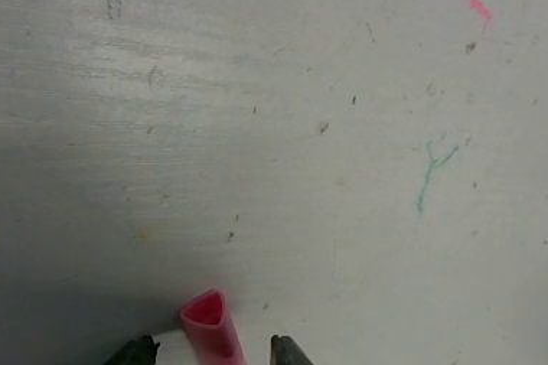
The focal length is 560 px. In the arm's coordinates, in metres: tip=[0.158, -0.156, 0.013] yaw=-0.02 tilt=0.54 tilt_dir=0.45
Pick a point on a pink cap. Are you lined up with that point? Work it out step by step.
Pink cap: at (208, 328)
Going straight down, the gripper lands at: (214, 342)
Offset right in the picture ≈ -0.001 m
Offset up in the picture ≈ 0.005 m
Picture right, in the arm's axes = (cos(yaw), sin(yaw)) = (cos(-0.02), sin(-0.02)) = (1.000, -0.020)
Picture up, in the arm's axes = (-sin(yaw), cos(yaw)) = (0.020, 1.000)
Move = offset right × picture right + offset up × picture up = -0.001 × (1.000, -0.020) + 0.005 × (0.020, 1.000) = (-0.001, 0.005) m
New position = tip + move = (0.158, -0.156) + (-0.001, 0.005) = (0.157, -0.151) m
Distance to move = √((-0.001)² + 0.005²) = 0.005 m
Lined up (within 0.02 m)? 0.005 < 0.02, so yes
